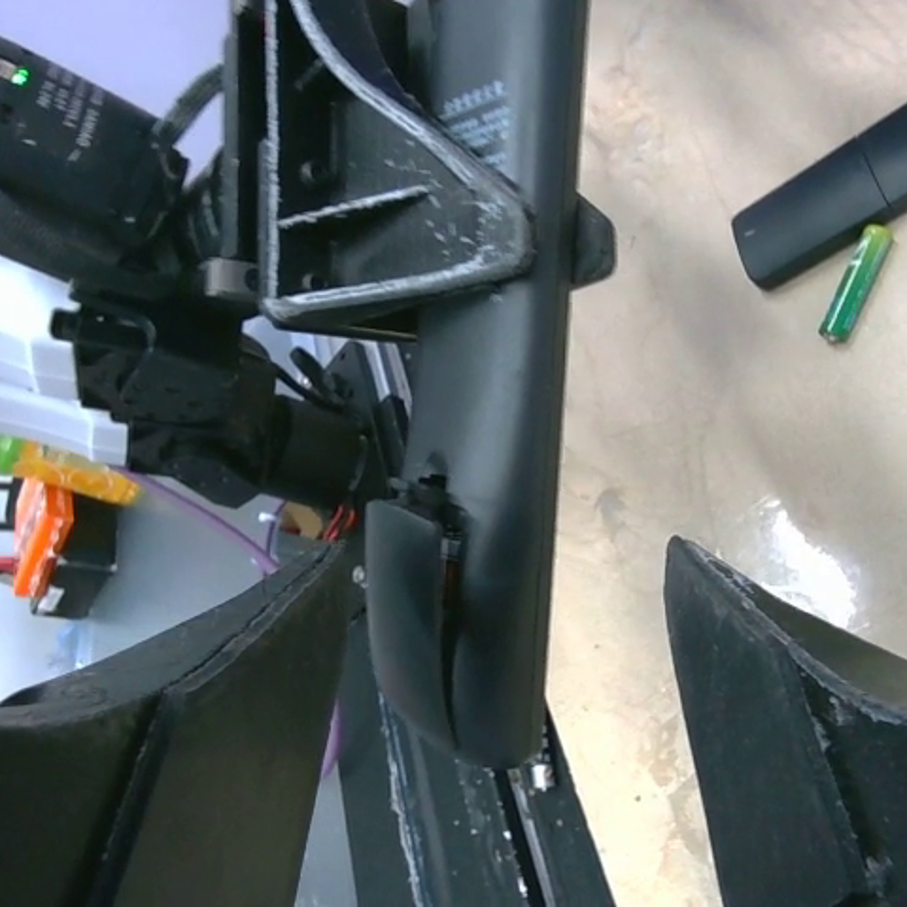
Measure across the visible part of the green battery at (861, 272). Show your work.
True size ≈ 4.5 cm
Edge pixels: (830, 342), (882, 227)
Apparent size = √((882 - 830)² + (342 - 227)²) = 126 px
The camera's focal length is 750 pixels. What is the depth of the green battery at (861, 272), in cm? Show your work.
Distance from the camera = focal length × true size / apparent size = 750 × 4.5 / 126 = 26.8 cm
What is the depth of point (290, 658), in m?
0.109
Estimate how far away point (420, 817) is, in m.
0.359
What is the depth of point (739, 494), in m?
0.290
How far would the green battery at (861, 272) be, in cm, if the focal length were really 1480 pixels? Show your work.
Distance from the camera = focal length × true size / apparent size = 1480 × 4.5 / 126 = 52.9 cm
